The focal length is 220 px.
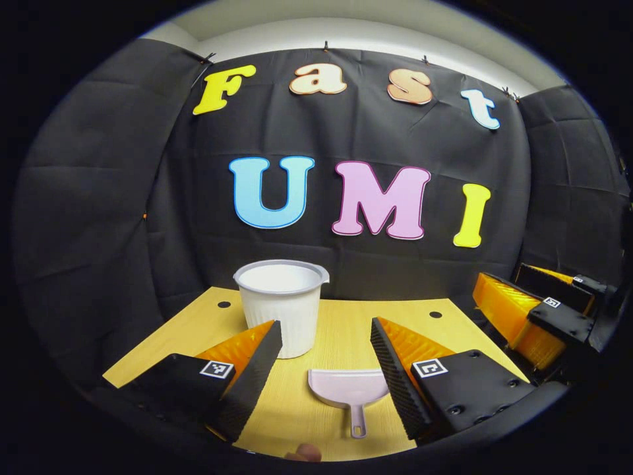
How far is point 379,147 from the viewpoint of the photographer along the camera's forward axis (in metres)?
0.460

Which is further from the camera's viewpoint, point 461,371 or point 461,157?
point 461,157

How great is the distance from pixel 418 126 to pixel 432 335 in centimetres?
60.6

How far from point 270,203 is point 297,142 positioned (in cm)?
18.9

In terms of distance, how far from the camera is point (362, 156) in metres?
0.472

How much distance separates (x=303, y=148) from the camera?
47.8 centimetres

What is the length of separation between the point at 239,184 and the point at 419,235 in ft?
1.619

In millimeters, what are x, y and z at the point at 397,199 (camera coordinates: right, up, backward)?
(202, 109, -495)

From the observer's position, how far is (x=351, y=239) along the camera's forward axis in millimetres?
536

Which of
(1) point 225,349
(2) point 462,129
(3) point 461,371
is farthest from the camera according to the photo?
(2) point 462,129

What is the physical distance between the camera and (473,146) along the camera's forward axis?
0.427m

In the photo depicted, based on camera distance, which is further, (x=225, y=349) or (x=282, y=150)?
(x=282, y=150)

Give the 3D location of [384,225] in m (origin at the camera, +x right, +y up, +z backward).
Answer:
(0.174, 0.036, -0.517)

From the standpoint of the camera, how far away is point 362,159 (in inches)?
18.69

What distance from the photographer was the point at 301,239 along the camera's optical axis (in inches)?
21.36

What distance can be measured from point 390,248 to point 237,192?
1.425ft

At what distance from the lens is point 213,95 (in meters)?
0.442

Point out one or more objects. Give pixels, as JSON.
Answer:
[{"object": "dustpan", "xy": [345, 390]}, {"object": "white garbage bin", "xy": [283, 307]}]
